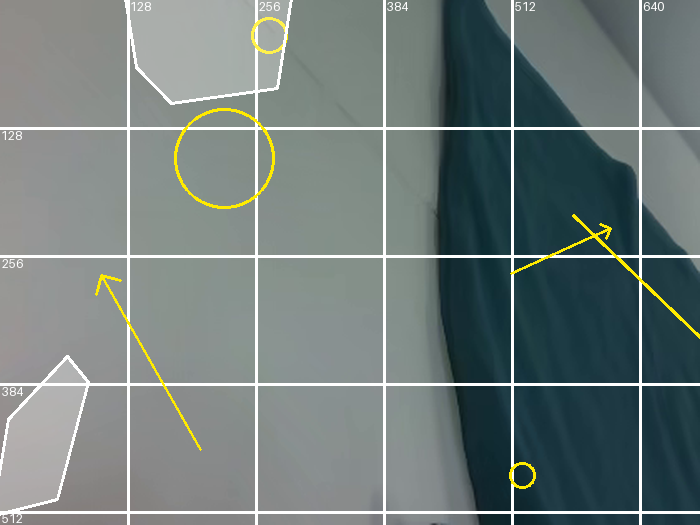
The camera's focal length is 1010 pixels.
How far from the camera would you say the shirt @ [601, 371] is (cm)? Roughly 45.0 centimetres.
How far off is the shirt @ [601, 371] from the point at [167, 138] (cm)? Roughly 25.6 centimetres.
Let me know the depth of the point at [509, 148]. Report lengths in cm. Roughly 49.2 centimetres.
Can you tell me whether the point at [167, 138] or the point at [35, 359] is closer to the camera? The point at [35, 359].
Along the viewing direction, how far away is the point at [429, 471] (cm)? Roughly 29.3 centimetres.
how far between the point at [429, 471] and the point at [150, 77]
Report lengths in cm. Roughly 13.6 centimetres.
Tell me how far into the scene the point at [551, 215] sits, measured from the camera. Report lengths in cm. Roughly 50.3 centimetres.
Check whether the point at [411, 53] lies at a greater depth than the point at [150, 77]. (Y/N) Y.
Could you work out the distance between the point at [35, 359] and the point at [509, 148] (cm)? Roughly 33.8 centimetres.
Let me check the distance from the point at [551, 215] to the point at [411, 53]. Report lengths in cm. Roughly 10.8 centimetres.
